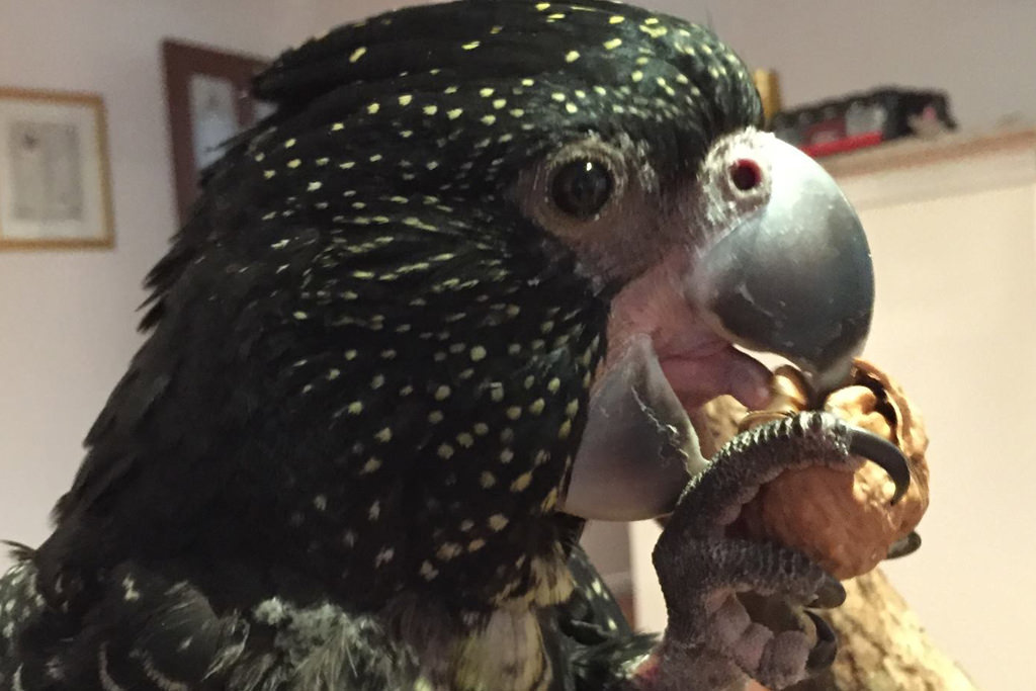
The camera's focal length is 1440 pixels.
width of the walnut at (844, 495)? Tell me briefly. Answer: Roughly 3.6 centimeters.
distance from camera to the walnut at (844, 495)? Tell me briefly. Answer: Around 25.7 centimeters.
